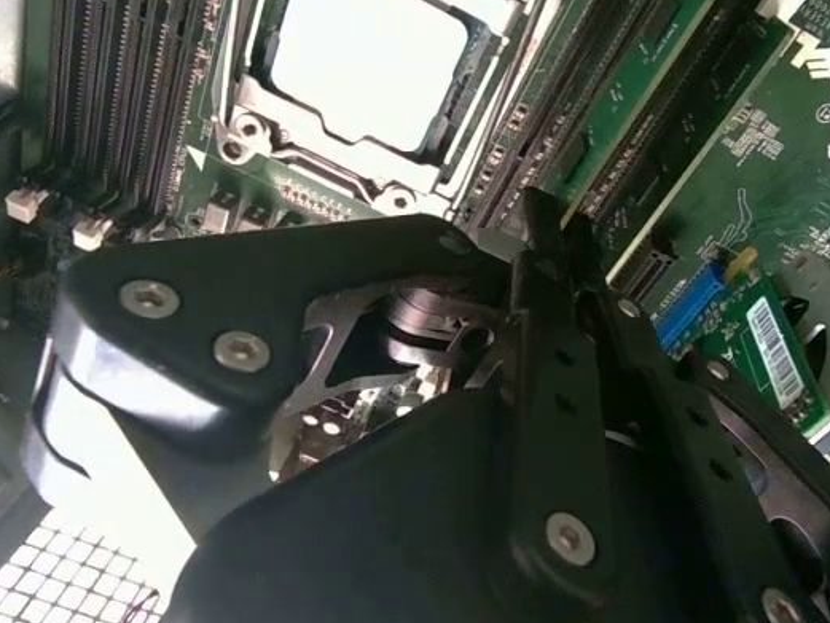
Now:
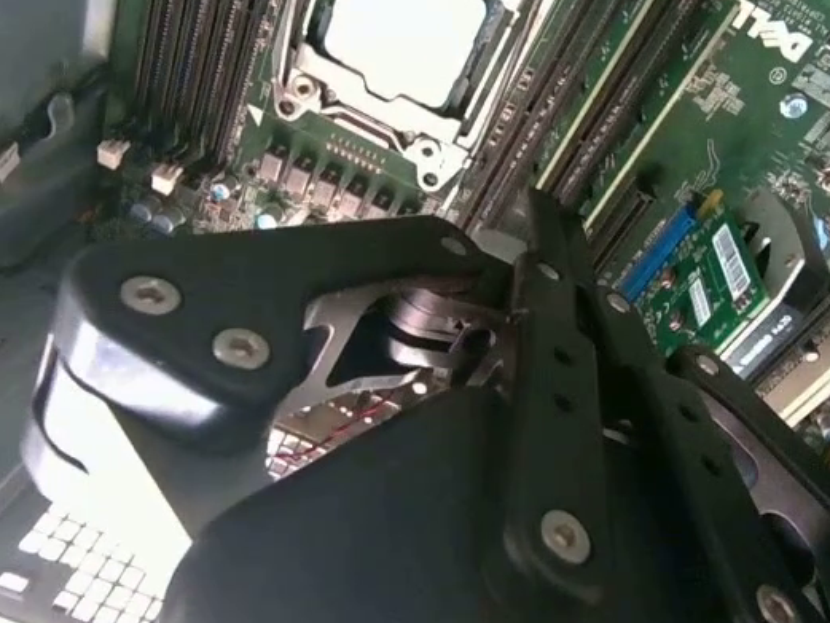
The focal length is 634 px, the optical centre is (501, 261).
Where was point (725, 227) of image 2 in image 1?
[763, 301]
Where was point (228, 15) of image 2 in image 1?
[156, 41]
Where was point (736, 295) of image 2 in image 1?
[785, 401]
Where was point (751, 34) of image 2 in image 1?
[795, 63]
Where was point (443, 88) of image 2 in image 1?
[417, 129]
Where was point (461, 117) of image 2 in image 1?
[440, 162]
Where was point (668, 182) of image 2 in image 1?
[689, 237]
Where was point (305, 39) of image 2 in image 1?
[248, 70]
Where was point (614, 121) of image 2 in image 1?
[625, 167]
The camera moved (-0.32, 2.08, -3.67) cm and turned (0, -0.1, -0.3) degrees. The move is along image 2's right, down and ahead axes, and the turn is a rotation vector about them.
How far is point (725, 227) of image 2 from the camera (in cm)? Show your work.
Match in image 1: (763, 301)
Lens distortion: small
With the camera's turn undone = (763, 301) rotated by (0, 0.1, 0.3) degrees = (764, 302)
Parallax in y = 302 - 227 = 75 px
Pixels from centre = 302 - 261 = 41 px
Depth = (focal length · move down - pixels from centre · move ahead) / parallax = (634 · 2.08 - 41 · (-3.67)) / 75 = (1318.72 - (-150.47)) / 75 = 1469.19 / 75 = 19.6 cm
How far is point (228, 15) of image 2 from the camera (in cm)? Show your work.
Match in image 1: (156, 41)
Lens distortion: small
With the camera's turn undone = (156, 41) rotated by (0, 0.1, 0.3) degrees = (159, 39)
Parallax in x = 159 - 228 = -69 px
Pixels from centre = 159 - 501 = -342 px
Depth = (focal length · move right - pixels from centre · move ahead) / parallax = (634 · (-0.32) - (-342) · (-3.67)) / (-69) = (-202.88 - 1255.14) / (-69) = -1458.02 / (-69) = 21.1 cm
